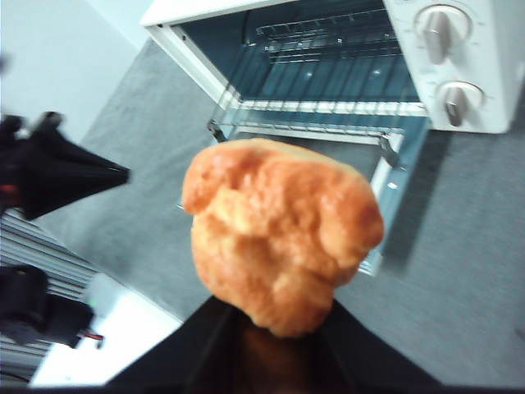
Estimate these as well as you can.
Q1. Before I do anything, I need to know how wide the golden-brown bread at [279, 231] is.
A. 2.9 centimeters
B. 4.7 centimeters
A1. B

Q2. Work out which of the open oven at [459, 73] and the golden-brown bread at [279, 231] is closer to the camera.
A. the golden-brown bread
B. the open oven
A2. A

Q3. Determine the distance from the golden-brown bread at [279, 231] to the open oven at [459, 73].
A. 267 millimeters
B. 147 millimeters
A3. A

